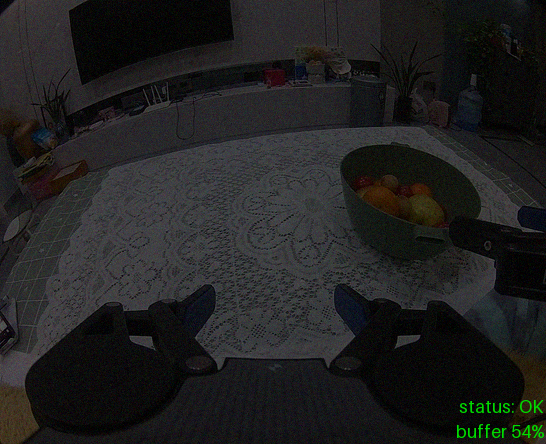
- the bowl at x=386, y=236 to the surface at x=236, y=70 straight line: 1933 millimeters
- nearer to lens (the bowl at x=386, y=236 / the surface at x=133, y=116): The bowl at x=386, y=236
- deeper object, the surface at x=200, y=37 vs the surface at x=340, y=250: The surface at x=200, y=37
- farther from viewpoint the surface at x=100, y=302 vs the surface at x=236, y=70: The surface at x=236, y=70
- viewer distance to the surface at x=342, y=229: 346 millimeters
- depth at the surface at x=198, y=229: 368 millimeters
